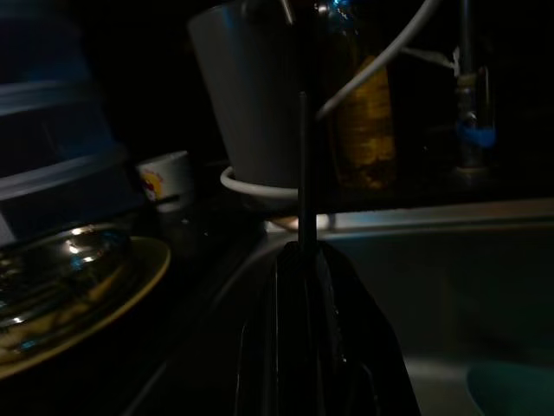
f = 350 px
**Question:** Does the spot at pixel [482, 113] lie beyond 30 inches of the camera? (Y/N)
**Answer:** N.

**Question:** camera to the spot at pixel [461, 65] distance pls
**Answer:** 14.3 inches.

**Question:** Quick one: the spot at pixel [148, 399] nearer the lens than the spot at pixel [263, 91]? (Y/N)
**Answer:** Y.

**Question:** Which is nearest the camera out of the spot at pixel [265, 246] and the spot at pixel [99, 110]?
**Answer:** The spot at pixel [265, 246].

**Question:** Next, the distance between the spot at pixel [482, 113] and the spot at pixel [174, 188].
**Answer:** 16.1 inches.

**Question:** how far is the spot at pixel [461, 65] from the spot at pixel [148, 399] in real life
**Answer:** 16.4 inches.

